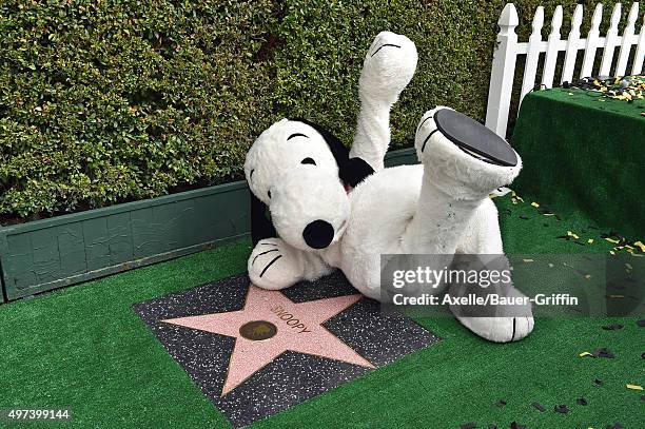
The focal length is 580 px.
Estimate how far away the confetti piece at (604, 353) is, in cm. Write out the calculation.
Edge pixels: (593, 352), (614, 354)
Real span ≈ 8.5 cm
Span in the image = sqrt((614 - 593)^2 + (354 - 352)^2) = 21 px
Distance from the camera = focal length * real span / span in the image = 580 * 8.5 / 21 = 234.8 cm
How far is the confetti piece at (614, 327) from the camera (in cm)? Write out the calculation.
Edge pixels: (601, 327), (623, 326)
Real span ≈ 9.8 cm
Span in the image = sqrt((623 - 601)^2 + (327 - 326)^2) = 22 px
Distance from the camera = focal length * real span / span in the image = 580 * 9.8 / 22 = 258.4 cm
